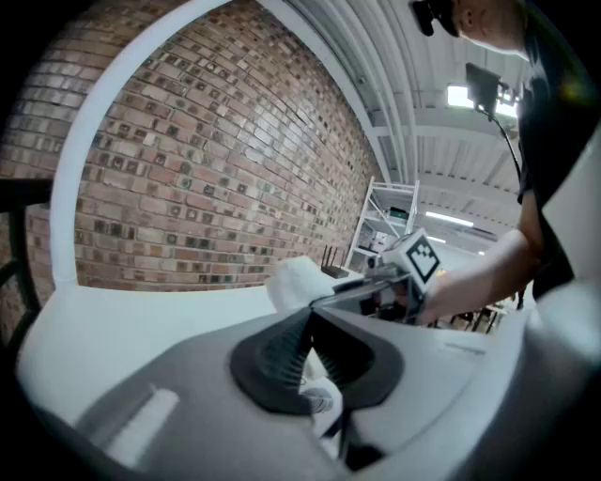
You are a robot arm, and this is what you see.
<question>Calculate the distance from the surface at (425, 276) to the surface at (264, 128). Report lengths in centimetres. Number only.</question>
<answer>90.3</answer>
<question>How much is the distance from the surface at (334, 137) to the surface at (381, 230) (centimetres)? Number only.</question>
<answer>160.4</answer>
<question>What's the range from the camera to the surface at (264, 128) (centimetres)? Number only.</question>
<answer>64.7</answer>
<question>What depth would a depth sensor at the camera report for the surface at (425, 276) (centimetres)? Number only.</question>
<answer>14.5</answer>
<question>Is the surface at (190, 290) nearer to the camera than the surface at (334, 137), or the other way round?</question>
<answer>surface at (190, 290)</answer>
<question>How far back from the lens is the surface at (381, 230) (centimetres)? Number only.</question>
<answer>208.9</answer>
